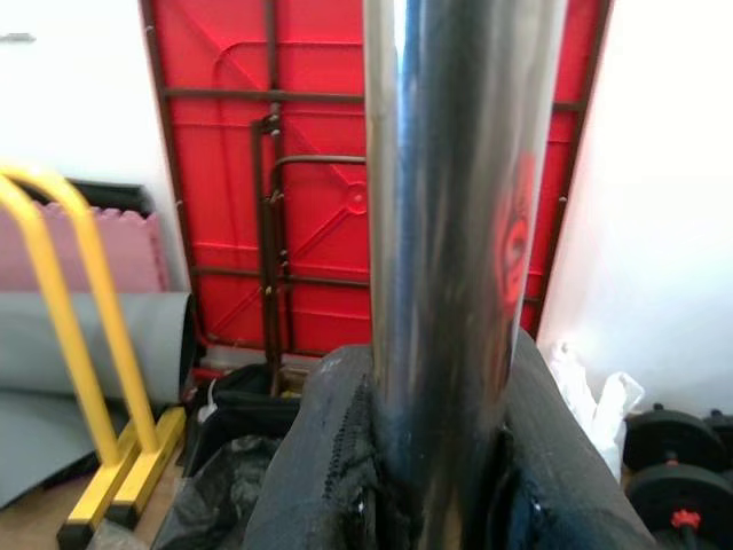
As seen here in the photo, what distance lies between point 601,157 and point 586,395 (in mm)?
516

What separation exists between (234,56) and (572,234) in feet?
2.66

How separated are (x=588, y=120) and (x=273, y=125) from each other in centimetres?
62.1

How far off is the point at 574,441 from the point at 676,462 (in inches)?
49.40

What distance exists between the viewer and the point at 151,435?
3.641 feet

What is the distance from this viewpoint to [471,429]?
0.06 metres

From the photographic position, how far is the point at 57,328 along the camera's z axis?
916 millimetres

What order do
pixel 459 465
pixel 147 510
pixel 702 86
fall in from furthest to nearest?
pixel 147 510
pixel 702 86
pixel 459 465

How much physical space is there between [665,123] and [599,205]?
0.642ft

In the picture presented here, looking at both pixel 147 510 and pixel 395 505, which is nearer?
pixel 395 505

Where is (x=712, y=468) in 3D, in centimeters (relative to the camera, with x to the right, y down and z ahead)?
(75.9, 42.9, 102.9)

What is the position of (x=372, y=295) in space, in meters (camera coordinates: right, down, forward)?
(0.001, 0.003, 0.064)

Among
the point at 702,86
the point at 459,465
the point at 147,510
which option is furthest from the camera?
the point at 147,510

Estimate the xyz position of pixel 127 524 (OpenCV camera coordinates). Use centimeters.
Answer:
(-51.0, 53.7, 99.7)

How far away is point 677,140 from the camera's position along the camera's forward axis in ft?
3.06

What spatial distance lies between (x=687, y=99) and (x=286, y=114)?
2.578ft

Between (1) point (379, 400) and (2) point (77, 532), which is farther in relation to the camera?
(2) point (77, 532)

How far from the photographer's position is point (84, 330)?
1.00m

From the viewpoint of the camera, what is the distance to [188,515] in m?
0.78

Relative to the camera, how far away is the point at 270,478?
6.2cm

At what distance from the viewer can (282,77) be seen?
36.74 inches

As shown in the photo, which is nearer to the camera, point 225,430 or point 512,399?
point 512,399

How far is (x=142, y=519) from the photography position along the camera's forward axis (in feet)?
3.38
